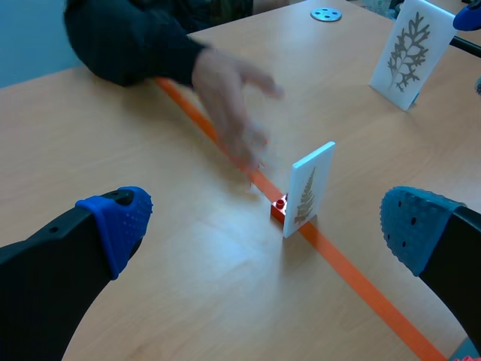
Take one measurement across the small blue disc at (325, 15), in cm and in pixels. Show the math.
Actual size ≈ 7.8 cm
Edges: (310, 15), (341, 15)
Size in pixels = 341 − 310 = 31 px
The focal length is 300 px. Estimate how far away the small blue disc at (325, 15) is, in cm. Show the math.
Distance from the camera = focal length × actual size ÷ size in pixels = 300 × 7.8 ÷ 31 = 75.5 cm
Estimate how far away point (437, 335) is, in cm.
27.6
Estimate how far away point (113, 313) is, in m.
0.283
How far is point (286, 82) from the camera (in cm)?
53.9
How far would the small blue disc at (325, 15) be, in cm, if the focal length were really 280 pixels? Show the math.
Distance from the camera = focal length × actual size ÷ size in pixels = 280 × 7.8 ÷ 31 = 70.5 cm
